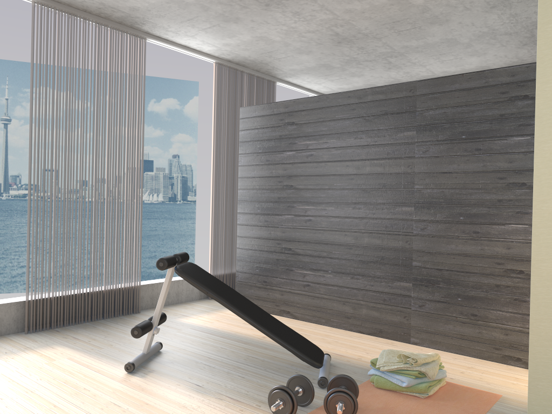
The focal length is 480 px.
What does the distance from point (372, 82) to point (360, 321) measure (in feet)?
11.5

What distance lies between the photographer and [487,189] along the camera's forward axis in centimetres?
353

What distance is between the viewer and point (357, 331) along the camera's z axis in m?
4.20

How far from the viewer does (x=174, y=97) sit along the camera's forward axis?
111 ft

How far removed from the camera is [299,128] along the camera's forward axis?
4623 millimetres

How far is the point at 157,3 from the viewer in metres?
3.99

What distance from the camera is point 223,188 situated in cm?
561

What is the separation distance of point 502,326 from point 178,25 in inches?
148

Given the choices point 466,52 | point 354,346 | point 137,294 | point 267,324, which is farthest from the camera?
point 466,52

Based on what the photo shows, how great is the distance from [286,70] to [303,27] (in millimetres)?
1433

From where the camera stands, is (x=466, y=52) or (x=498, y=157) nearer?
(x=498, y=157)

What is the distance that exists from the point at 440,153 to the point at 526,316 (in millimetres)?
1336

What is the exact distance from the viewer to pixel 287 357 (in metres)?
3.47

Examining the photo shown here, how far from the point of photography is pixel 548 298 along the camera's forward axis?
8.16ft

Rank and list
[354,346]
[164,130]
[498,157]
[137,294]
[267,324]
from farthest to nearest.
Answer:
1. [164,130]
2. [137,294]
3. [354,346]
4. [498,157]
5. [267,324]

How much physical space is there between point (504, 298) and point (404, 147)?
1389 millimetres

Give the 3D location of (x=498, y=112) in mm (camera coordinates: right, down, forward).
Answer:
(1618, -685, 3479)

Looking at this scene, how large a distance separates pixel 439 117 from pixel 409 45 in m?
1.46

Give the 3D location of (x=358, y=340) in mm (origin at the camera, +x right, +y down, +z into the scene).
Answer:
(686, 1106, 3964)

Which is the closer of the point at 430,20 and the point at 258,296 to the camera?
the point at 430,20

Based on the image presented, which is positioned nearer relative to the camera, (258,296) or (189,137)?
(258,296)

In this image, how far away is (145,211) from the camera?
33.1 meters

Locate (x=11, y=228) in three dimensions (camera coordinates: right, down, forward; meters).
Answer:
(-16.71, 1.38, 30.22)
